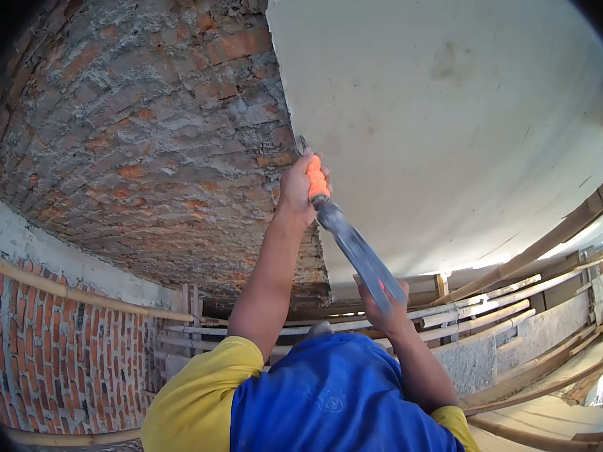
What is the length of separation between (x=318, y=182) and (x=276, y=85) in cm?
18.1

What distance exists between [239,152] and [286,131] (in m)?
0.121

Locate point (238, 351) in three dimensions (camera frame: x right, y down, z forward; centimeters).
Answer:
(-8.4, 16.3, 26.5)

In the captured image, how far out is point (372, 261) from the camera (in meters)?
0.194

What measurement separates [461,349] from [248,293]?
1.514 m

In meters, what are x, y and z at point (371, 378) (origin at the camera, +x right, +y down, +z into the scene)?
(0.111, 0.243, 0.300)

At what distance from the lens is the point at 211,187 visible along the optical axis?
0.606 m

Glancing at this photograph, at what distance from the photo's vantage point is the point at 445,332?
123.0 centimetres

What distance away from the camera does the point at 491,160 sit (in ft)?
1.432

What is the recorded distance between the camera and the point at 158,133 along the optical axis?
0.400m

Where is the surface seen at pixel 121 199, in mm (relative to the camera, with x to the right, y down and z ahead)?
(-601, -103, 600)

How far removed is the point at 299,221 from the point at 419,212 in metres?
0.518

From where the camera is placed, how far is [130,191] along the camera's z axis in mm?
575

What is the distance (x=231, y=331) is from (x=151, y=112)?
0.438 metres

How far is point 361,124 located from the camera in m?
0.397

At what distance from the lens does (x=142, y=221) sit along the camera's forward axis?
0.759 meters

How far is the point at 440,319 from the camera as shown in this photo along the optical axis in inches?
48.03
